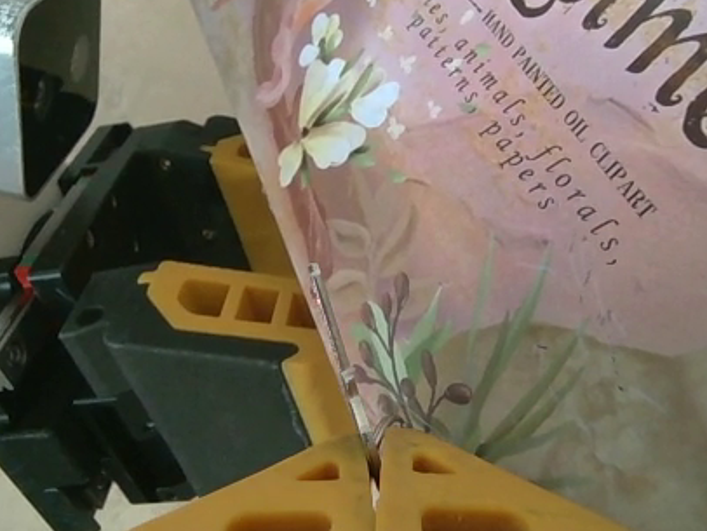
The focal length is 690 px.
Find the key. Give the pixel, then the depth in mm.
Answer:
(328,321), 123 mm

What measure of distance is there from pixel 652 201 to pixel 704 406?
0.027 m

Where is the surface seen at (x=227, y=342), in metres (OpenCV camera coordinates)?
(-0.024, 0.015, 0.135)

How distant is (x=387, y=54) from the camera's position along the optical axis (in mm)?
126

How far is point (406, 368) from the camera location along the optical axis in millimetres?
110

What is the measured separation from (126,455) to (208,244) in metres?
0.063

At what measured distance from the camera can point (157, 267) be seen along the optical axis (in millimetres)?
152

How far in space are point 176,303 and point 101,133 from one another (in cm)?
8.7

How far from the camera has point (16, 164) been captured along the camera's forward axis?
5.33 inches

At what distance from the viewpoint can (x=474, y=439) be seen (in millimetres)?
100

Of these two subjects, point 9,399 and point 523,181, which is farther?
point 9,399

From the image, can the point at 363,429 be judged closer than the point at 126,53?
Yes

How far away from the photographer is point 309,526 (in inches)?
2.94

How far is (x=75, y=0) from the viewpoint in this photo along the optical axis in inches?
5.48

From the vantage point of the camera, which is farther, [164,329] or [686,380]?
[164,329]

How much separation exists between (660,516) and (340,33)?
10.1 centimetres

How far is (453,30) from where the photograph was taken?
0.381 ft

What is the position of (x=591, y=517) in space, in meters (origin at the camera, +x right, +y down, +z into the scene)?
(0.024, 0.026, 0.070)
